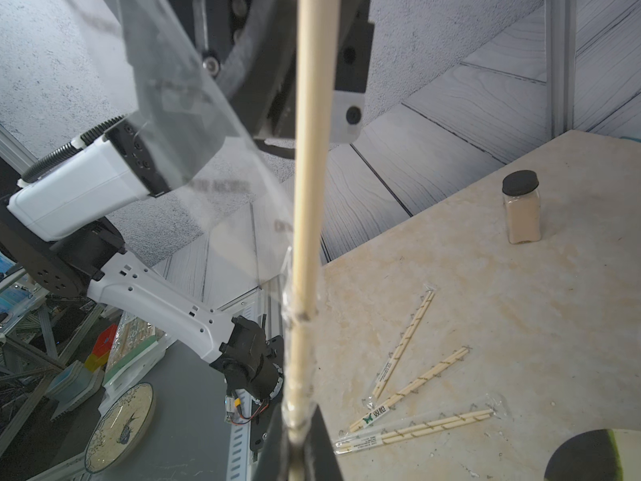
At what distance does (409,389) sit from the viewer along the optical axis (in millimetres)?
374

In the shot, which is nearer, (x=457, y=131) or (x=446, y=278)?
(x=446, y=278)

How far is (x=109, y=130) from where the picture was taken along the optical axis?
0.218m

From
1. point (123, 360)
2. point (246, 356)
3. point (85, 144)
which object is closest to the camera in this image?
point (85, 144)

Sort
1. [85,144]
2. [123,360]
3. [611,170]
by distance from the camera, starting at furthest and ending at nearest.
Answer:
[123,360] → [611,170] → [85,144]

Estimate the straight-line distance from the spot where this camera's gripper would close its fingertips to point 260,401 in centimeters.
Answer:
41.7

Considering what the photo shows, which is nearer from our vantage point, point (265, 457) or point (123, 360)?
point (265, 457)

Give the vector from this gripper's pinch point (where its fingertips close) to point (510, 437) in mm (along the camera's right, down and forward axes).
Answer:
(213, 144, 208)

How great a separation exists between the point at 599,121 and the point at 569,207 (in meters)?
0.230

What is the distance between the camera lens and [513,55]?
0.574m

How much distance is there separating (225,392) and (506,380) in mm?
461

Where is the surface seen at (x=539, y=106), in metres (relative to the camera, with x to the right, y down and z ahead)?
(0.460, -0.262, 0.628)

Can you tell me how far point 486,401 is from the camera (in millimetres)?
331

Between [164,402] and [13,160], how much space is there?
547 millimetres

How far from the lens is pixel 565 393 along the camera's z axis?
310 millimetres

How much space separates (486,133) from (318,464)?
0.727 meters

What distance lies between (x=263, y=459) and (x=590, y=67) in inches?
30.94

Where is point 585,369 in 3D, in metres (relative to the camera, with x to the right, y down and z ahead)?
(0.293, 0.135, 0.318)

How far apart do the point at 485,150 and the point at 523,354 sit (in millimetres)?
455

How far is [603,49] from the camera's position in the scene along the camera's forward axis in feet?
1.728

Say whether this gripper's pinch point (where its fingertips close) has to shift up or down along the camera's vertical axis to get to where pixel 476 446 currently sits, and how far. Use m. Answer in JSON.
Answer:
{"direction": "down", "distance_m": 0.160}

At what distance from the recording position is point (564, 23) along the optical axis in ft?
1.779

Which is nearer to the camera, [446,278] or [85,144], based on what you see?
[85,144]

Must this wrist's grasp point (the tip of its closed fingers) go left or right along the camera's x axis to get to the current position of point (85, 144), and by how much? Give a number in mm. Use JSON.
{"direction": "left", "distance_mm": 212}

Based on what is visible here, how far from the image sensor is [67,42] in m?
0.434

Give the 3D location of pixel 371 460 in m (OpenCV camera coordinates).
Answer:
(0.064, 0.260, 0.334)

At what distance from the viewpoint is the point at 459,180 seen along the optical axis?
0.674 meters
